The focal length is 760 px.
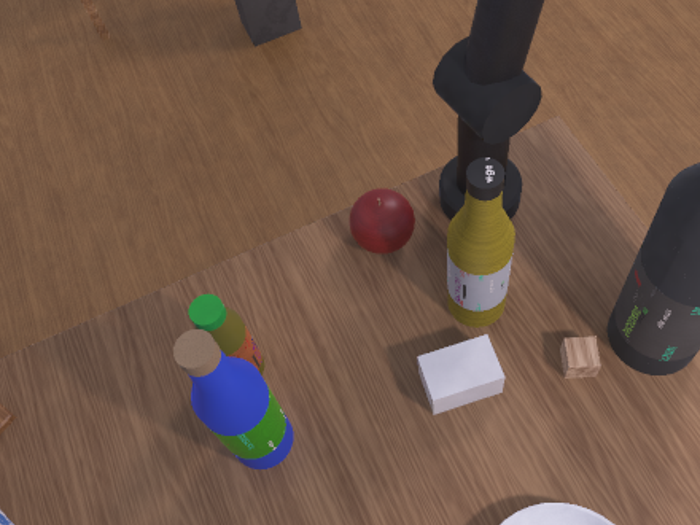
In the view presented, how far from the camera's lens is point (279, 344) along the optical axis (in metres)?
0.790

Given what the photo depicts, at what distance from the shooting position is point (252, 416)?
61.3 centimetres

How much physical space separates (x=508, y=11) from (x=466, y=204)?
0.156m

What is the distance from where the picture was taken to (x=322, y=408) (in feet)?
2.467

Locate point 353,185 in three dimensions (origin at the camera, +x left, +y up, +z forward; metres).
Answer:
(-0.011, 0.201, 1.959)

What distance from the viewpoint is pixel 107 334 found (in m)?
0.819

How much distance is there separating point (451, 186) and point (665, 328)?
278 mm

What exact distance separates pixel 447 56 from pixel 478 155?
107 mm

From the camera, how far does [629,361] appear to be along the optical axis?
728mm

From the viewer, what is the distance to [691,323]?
620mm

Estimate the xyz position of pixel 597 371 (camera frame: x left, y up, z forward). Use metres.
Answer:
(-0.239, -0.105, 0.721)

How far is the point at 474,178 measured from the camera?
0.585 m

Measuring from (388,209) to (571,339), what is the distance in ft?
0.736

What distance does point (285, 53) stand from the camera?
2212 mm

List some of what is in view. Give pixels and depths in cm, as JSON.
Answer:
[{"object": "block", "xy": [460, 374], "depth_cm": 70.7}, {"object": "bottle", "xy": [234, 401], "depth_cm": 59.4}]
